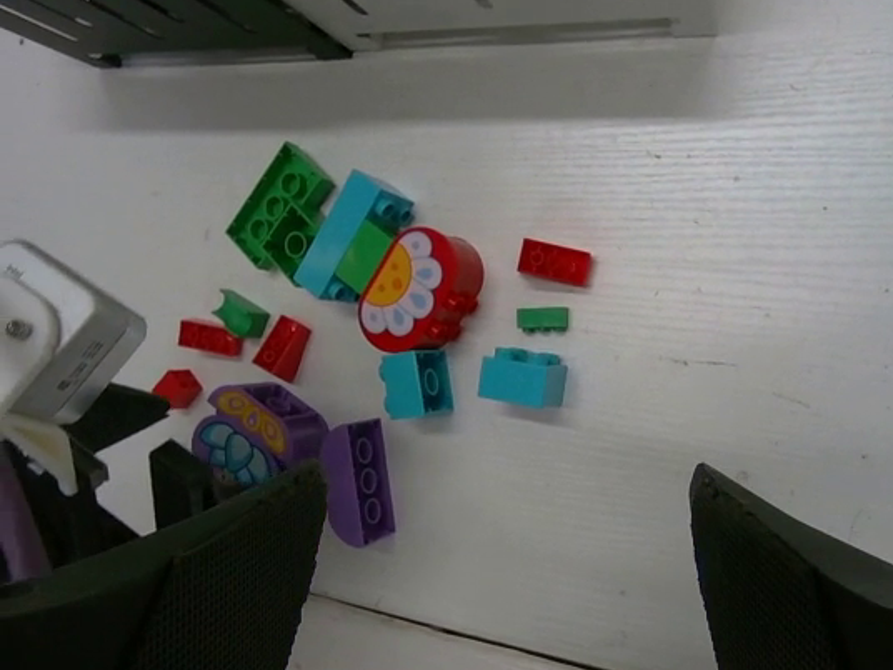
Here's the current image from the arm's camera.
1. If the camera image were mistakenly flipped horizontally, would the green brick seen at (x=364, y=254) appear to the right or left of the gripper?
right
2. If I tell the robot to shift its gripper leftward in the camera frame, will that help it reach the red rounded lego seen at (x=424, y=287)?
yes
